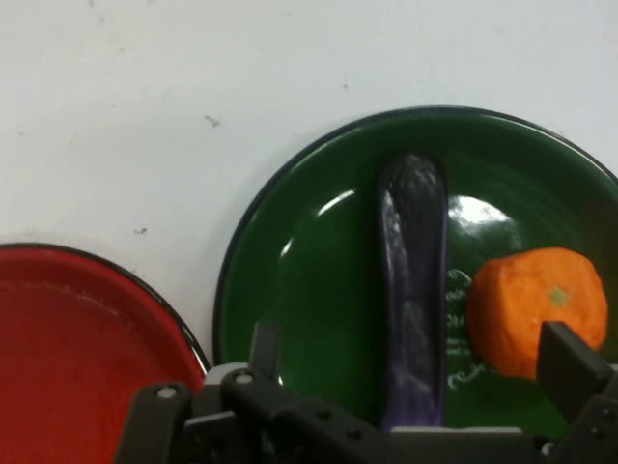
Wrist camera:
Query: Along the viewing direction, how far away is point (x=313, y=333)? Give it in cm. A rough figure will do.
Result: 31
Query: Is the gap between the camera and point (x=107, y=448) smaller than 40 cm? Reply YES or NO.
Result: YES
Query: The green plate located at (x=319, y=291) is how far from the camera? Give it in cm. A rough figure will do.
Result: 31
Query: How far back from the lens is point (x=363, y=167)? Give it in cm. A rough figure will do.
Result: 32
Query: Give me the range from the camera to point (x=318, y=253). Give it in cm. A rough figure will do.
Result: 32
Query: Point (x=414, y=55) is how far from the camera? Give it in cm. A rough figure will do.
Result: 35
